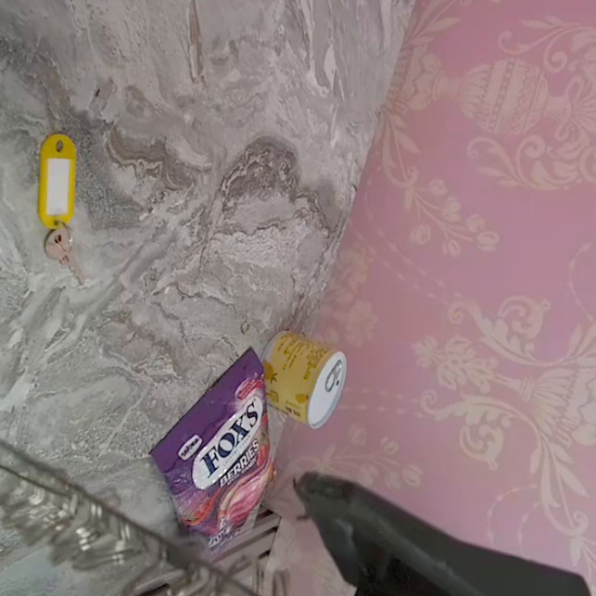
Q1. How wide do my fingers need to spread to hold the yellow can @ x=306, y=366, in m? Answer in JSON.
A1. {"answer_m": 0.08}

Q2. How do the yellow tag @ x=58, y=146 and the purple candy pouch compare, which is closer to the camera? Answer in JSON.
A2. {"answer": "yellow tag"}

